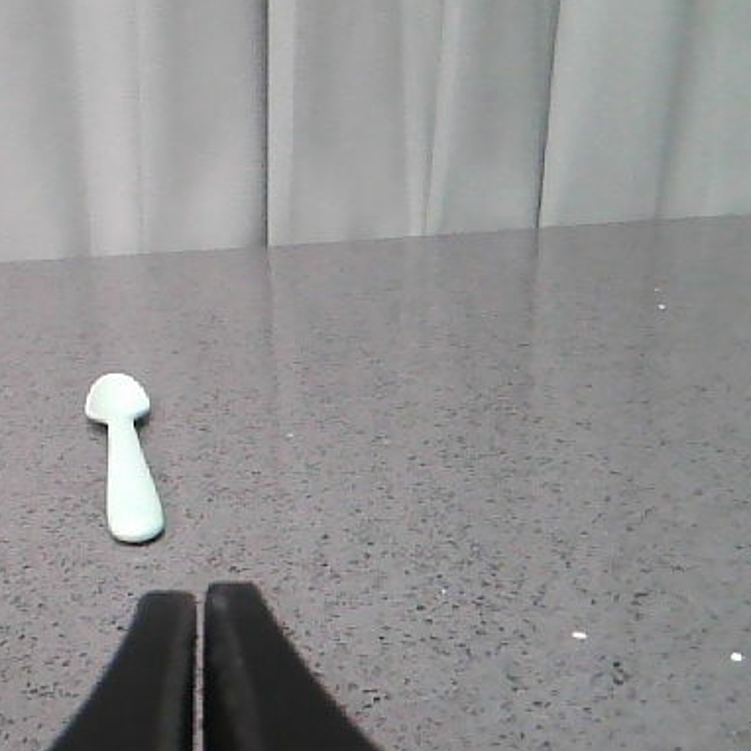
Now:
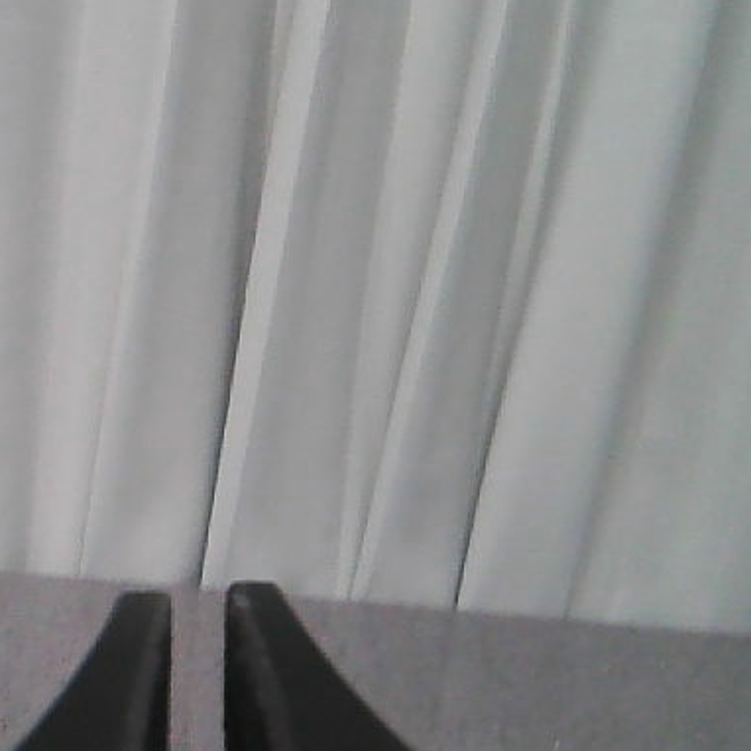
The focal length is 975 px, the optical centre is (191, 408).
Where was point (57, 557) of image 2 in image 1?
[120, 235]
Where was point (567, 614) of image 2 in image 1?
[659, 212]
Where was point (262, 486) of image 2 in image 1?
[317, 122]
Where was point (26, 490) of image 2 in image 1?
[76, 171]
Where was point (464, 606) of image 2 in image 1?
[548, 221]
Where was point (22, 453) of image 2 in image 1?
[65, 130]
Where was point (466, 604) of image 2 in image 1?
[550, 218]
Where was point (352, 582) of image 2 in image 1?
[426, 217]
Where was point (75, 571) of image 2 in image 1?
[140, 246]
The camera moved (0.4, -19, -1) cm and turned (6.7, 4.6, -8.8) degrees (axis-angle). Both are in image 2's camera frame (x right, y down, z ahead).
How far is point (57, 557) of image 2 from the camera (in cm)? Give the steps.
Match in image 1: (120, 235)
Lens distortion: small
Without the rotation = (120, 235) rotated by (-6.7, -4.6, 8.8) degrees = (61, 335)
Shift in y = 335 - 557 = -222 px
Pixels from centre = 335 - 408 = -73 px
Depth = (focal length × move down - pixels from centre × move ahead) / shift = (975 × (-19) - (-73) × (-1)) / (-222) = (-18525 - 73) / (-222) = -18598 / (-222) = 83.8 cm
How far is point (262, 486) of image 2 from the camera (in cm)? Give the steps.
Match in image 1: (317, 122)
Lens distortion: small
Without the rotation = (317, 122) rotated by (-6.7, -4.6, 8.8) degrees = (268, 259)
Shift in y = 259 - 486 = -227 px
Pixels from centre = 259 - 408 = -149 px
Depth = (focal length × move down - pixels from centre × move ahead) / shift = (975 × (-19) - (-149) × (-1)) / (-227) = (-18525 - 149) / (-227) = -18674 / (-227) = 82.3 cm
